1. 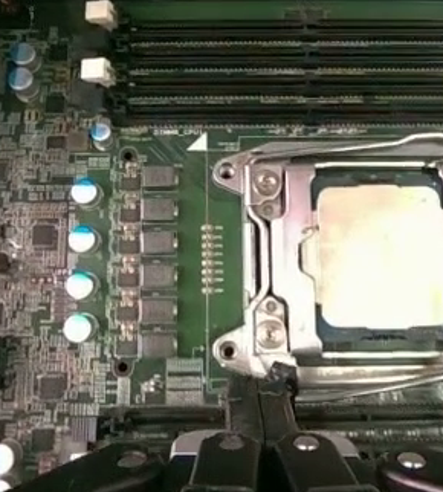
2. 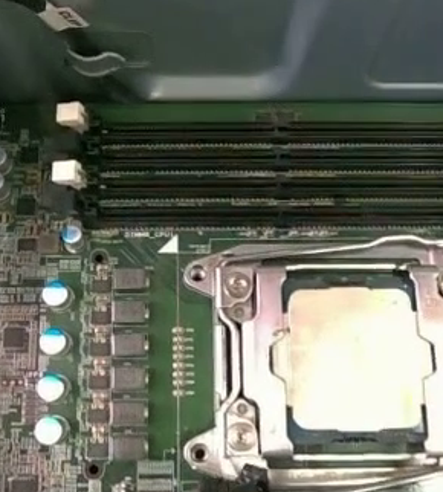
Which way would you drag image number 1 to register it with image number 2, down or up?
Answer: Down
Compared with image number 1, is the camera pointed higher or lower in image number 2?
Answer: Higher
